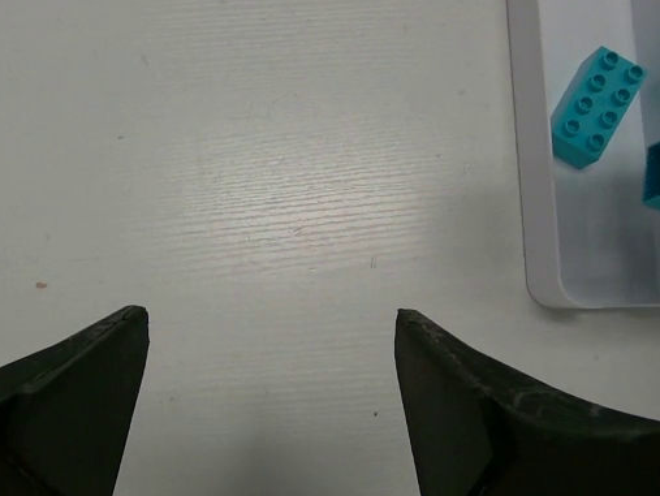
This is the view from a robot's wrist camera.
range to the spot at pixel (440, 380)	104 millimetres
range to the spot at pixel (454, 284)	311 millimetres
range to the spot at pixel (43, 22)	309 millimetres
range to the spot at pixel (467, 188)	319 millimetres
range to the spot at pixel (499, 449)	77 millimetres
